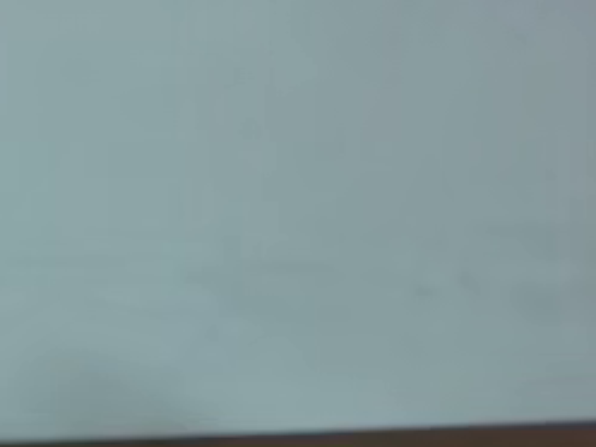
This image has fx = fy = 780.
Q: What distance is the spot at column 243, row 51 from the camera at? No need to be exact.
A: Estimated at 17 inches.
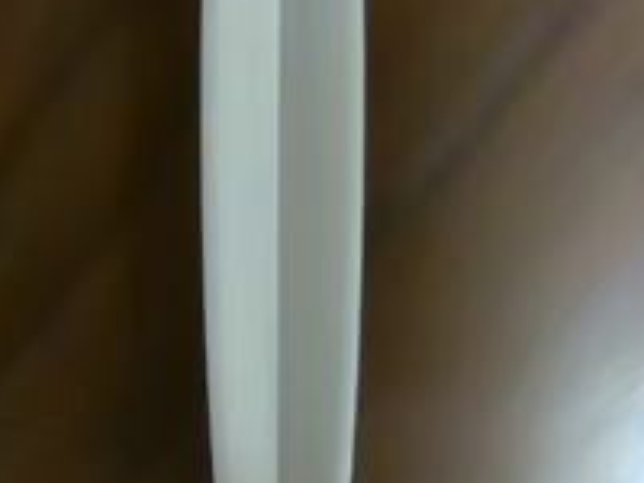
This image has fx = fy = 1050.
Q: What distance is the spot at column 181, row 98 from the camera at? No need to be exact.
A: Estimated at 3 inches.
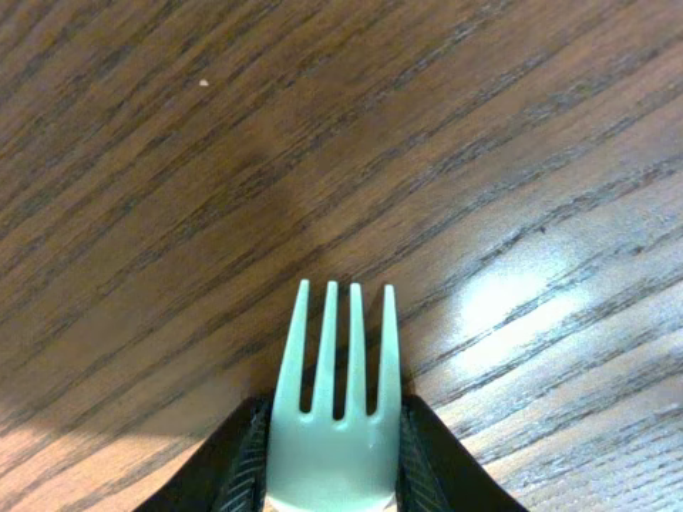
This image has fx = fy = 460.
Q: What distance is the spot at column 286, row 189 from the camera at? No need to be exact.
A: Estimated at 3 inches.
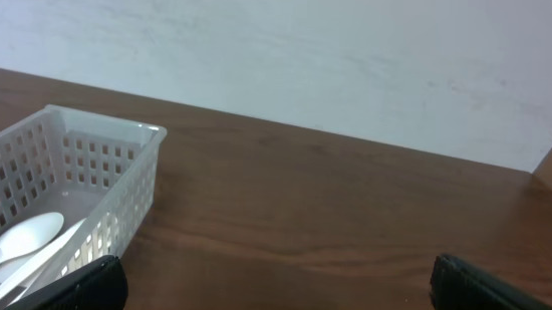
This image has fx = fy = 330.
Q: What distance is the spot at column 526, row 260 from the camera at? No need to be exact.
A: Estimated at 16 inches.
